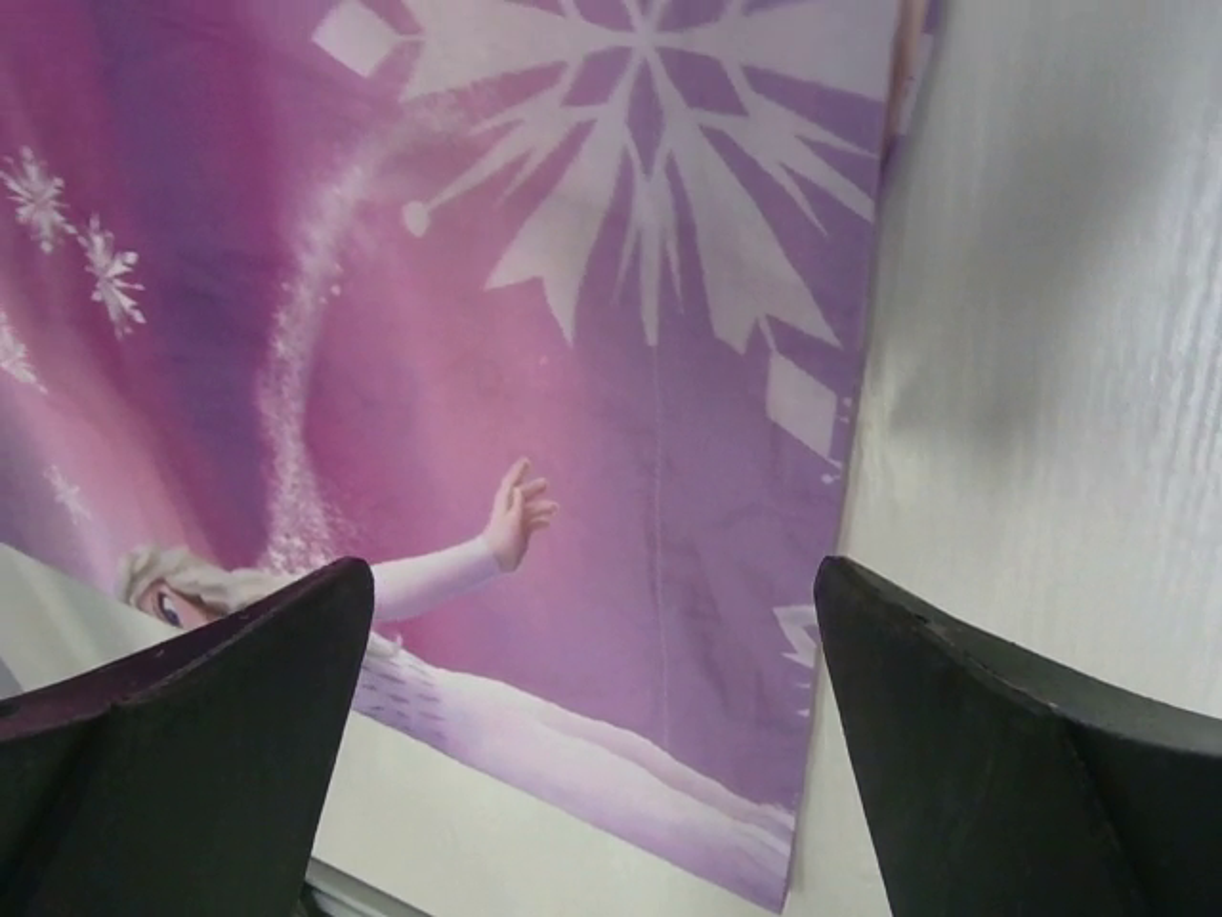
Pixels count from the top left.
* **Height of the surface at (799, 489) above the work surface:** 0.0 centimetres
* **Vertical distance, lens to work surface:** 15.4 centimetres
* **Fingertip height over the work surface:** 5.4 centimetres
